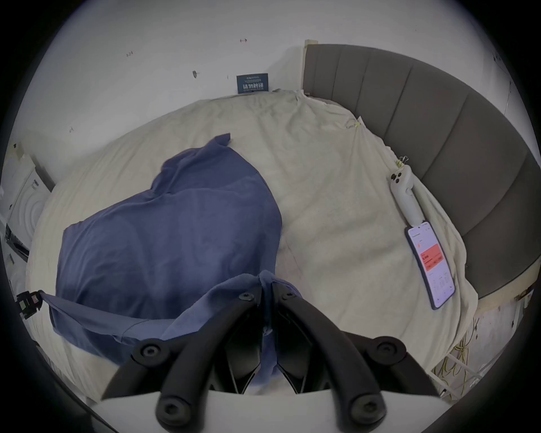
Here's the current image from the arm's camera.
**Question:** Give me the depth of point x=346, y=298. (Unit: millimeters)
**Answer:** ~176 mm.

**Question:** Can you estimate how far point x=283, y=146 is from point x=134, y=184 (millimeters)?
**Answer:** ~377 mm.

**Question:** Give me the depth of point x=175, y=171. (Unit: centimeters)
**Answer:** ~26.7 cm.

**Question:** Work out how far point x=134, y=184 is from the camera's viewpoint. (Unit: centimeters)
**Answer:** ~29.6 cm.

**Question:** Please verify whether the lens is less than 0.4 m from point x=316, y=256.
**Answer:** Yep.

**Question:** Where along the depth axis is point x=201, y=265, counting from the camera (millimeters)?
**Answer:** ~194 mm.

